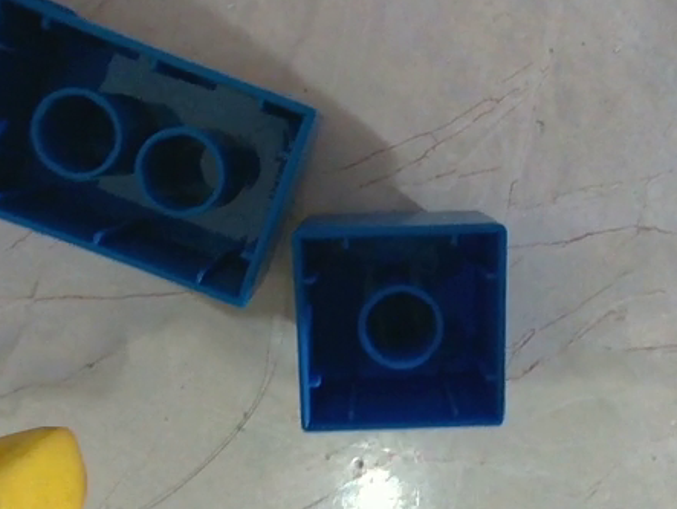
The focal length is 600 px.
Question: How far is the counter @ (x=662, y=48) from where the picture was taken (millimeters)?
Answer: 103

Question: How far is the surface at (x=448, y=505) from where the picture was taken (millimeters)?
Answer: 121

Question: How far is the surface at (x=654, y=152) from where the picture was taken (millimeters)?
Answer: 107

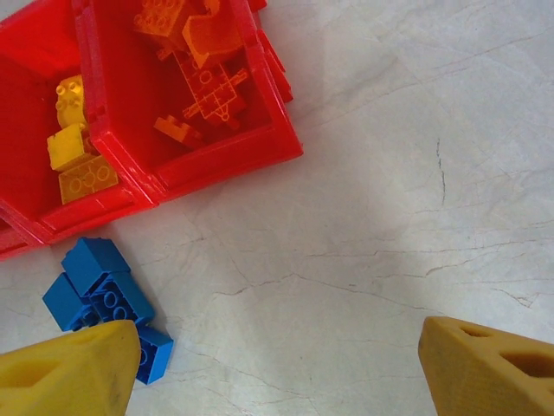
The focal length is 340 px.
Question: How far is the orange legos @ (x=199, y=52) from where the picture was taken (millimeters)?
Answer: 248

Question: How far is the yellow legos @ (x=74, y=147) from where the picture was taken (millimeters)?
Answer: 291

Question: How far is the surface at (x=208, y=119) from where the picture was taken (millimeters)?
Answer: 258

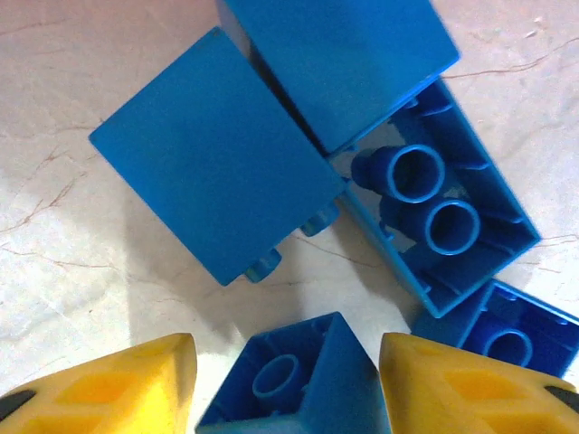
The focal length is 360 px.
Question: How far is the surface at (x=134, y=262) from where the picture was taken (millimeters)?
Answer: 100

Question: How far is the surface at (x=374, y=209) from where the picture was taken (millimeters)?
Answer: 102

Question: How far is the surface at (x=349, y=193) from where the picture was taken (millimeters)?
Answer: 78

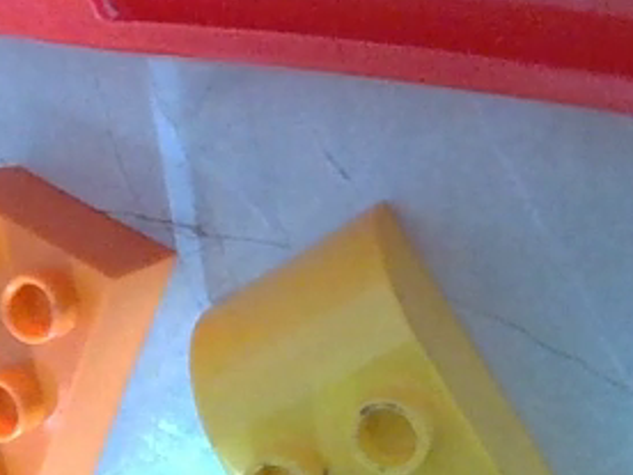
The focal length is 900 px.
Question: How far is the orange lego @ (x=5, y=347) from where the picture was taken (millimeters)?
Answer: 124

Question: How far is the surface at (x=404, y=304) from where the picture was taken (millimeters)?
Answer: 107

Question: How far is the rounded yellow lego @ (x=372, y=462) from where the picture was taken (millimeters)?
Answer: 105

